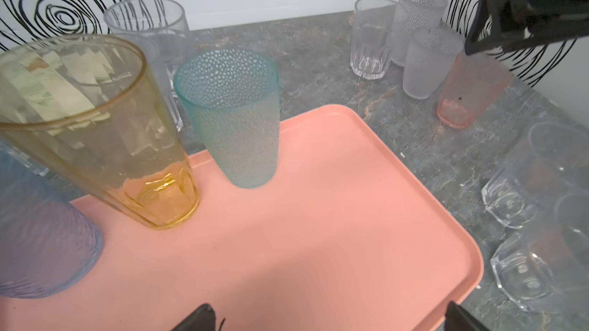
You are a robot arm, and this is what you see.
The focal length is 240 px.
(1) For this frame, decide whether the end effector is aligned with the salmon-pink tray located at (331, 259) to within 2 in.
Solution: No
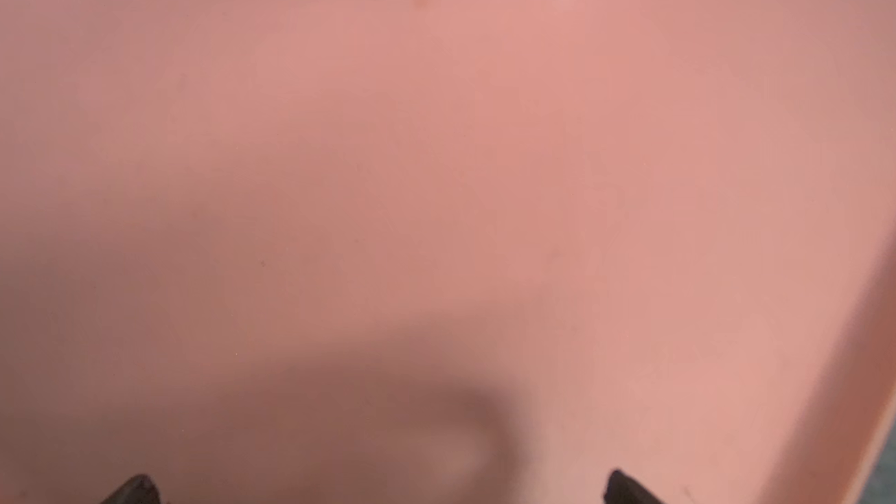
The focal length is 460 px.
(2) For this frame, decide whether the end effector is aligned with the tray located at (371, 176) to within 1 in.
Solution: No
